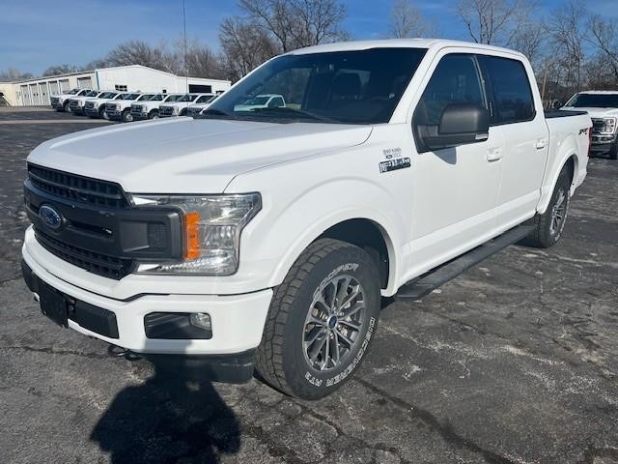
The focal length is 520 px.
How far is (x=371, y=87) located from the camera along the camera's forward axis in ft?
11.1

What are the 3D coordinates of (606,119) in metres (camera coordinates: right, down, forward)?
(7.94, -3.00, 13.84)

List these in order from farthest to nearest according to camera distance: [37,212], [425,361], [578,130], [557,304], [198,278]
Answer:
[578,130] > [557,304] > [425,361] > [37,212] > [198,278]

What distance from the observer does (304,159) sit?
250cm

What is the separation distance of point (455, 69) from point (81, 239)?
9.01 ft

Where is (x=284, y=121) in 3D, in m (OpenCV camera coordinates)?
(-0.15, -0.69, 3.24)

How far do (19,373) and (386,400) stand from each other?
2.16 m

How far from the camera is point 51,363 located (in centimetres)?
320

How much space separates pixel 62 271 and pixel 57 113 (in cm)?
4073

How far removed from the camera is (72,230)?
2439mm

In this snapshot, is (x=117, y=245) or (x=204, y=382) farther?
(x=204, y=382)

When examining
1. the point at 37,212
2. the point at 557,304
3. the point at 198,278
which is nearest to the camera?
the point at 198,278

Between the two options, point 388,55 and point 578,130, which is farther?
point 578,130

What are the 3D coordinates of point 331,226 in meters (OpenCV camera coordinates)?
(0.12, -0.03, 2.64)

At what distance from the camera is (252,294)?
225cm

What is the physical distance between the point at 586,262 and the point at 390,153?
11.7ft

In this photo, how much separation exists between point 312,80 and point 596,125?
12973 mm

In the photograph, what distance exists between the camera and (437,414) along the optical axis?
2.73 m

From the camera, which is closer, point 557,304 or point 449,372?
point 449,372

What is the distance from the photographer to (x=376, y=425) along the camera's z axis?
2.63 m

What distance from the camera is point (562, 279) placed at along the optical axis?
15.9 feet

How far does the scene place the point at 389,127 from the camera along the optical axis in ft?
9.85

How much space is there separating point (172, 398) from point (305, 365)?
81 centimetres
